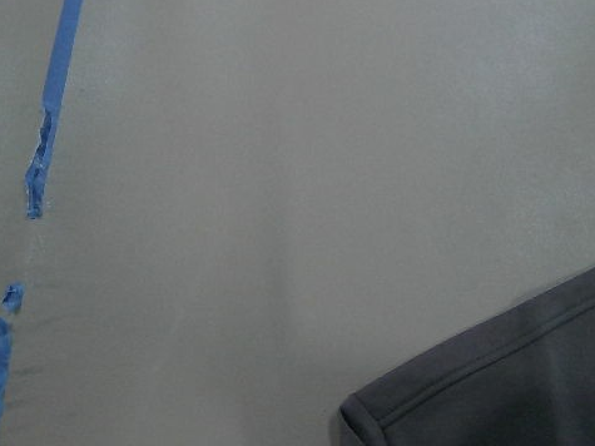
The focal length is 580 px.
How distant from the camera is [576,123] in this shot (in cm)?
27.6

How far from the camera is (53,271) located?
25.9cm

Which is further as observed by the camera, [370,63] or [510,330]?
[370,63]

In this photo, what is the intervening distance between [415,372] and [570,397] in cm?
6.2

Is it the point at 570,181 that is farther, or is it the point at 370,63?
the point at 370,63

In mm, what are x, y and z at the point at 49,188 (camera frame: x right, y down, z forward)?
(-114, -16, 272)

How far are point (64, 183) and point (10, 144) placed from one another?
0.114ft

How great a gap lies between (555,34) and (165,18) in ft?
0.659

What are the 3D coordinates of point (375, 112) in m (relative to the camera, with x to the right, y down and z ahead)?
(0.038, -0.054, 0.281)

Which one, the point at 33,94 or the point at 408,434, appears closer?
the point at 408,434

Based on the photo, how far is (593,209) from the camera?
0.855 feet

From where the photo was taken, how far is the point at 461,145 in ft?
0.897

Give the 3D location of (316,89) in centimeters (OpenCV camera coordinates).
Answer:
(0.9, -6.6, 28.6)

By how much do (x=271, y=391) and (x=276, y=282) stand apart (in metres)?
0.045

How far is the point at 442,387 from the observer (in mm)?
238

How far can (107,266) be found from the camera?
259 millimetres

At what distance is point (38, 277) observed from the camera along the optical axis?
0.848 feet

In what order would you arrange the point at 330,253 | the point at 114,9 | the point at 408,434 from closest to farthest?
the point at 408,434 → the point at 330,253 → the point at 114,9

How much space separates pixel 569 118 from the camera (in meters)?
0.277

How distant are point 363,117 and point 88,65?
0.140 meters

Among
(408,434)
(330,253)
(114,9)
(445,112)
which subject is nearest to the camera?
(408,434)

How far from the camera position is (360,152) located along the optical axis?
0.274 metres

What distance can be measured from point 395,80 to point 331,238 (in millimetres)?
88
